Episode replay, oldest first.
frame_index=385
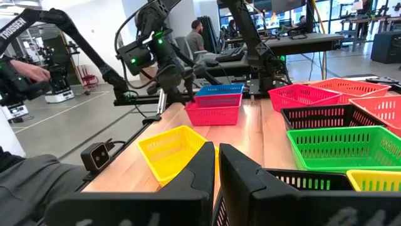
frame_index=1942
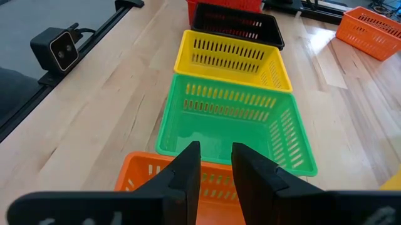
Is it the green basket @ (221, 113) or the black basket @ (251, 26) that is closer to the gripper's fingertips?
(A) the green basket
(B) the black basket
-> A
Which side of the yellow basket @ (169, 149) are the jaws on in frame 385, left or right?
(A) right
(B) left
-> A
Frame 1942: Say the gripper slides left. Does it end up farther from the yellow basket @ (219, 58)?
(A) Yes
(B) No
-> A
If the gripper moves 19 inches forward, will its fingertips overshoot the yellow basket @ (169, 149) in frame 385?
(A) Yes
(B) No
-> A
